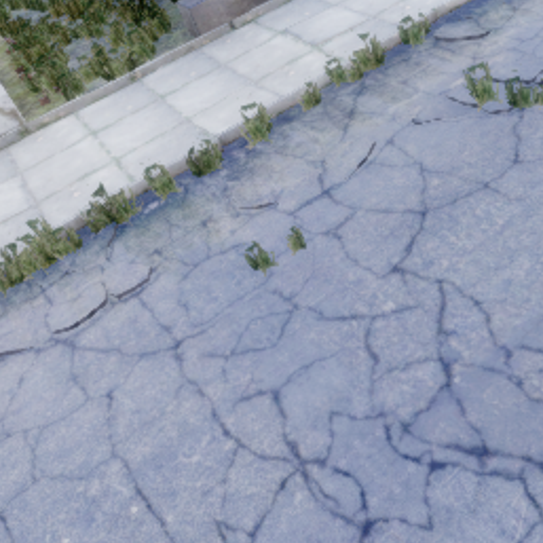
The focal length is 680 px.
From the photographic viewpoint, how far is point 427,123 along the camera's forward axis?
6.73 metres

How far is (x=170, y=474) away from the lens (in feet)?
16.0

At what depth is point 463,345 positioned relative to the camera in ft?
15.3

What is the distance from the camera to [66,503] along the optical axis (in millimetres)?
5054

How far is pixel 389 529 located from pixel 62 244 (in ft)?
14.7

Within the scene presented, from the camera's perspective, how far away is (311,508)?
430cm

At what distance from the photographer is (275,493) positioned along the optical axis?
14.7ft

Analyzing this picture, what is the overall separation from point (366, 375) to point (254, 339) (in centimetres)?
104

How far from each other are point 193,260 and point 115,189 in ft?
6.57

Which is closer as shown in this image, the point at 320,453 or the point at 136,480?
the point at 320,453

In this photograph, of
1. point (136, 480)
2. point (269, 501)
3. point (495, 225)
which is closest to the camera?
point (269, 501)

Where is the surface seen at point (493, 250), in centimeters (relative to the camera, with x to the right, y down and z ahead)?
(176, -17, 517)

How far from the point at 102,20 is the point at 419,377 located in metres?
10.4

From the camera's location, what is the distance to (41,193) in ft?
27.9

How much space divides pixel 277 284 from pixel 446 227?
1502 millimetres

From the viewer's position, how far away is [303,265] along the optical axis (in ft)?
19.3

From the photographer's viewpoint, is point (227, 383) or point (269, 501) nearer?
point (269, 501)

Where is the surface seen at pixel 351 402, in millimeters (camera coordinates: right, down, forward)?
(573, 859, 4710)

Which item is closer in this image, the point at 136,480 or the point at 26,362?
the point at 136,480

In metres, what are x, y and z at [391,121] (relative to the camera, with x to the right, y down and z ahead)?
(1.30, -1.62, 6.99)

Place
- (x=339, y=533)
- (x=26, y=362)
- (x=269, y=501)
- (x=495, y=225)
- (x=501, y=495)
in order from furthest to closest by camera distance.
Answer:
(x=26, y=362) > (x=495, y=225) > (x=269, y=501) > (x=339, y=533) > (x=501, y=495)

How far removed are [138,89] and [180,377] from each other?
18.7 ft

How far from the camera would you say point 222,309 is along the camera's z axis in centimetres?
586
